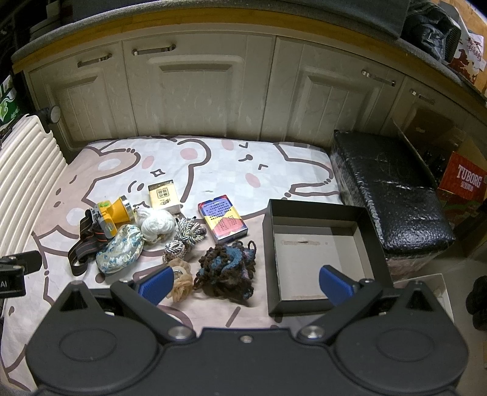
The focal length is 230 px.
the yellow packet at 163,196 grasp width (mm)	53
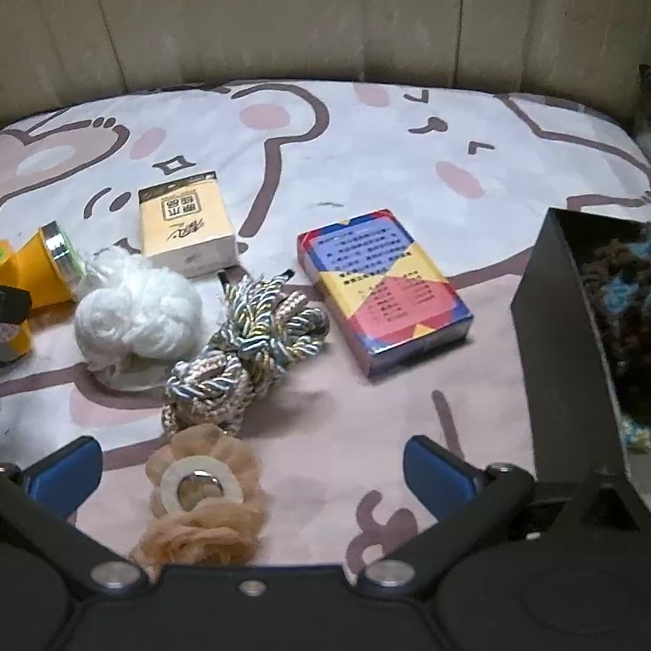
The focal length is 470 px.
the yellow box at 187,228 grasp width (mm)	53
